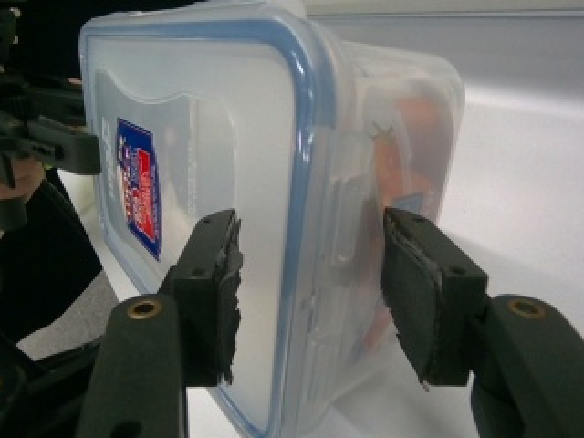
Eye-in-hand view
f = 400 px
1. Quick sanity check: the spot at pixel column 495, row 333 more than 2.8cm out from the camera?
Yes.
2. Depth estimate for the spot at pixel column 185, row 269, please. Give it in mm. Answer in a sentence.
The distance between the lens and the spot at pixel column 185, row 269 is 75mm.
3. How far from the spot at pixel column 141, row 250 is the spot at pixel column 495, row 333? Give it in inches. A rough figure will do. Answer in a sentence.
The distance separating the spot at pixel column 495, row 333 and the spot at pixel column 141, row 250 is roughly 8in.
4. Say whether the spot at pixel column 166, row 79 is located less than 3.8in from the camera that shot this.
No.
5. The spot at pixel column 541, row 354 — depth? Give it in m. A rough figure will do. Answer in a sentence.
The spot at pixel column 541, row 354 appears at a camera distance of 0.06m.
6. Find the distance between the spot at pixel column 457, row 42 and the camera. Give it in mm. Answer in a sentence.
In this image, the depth of the spot at pixel column 457, row 42 is roughly 235mm.
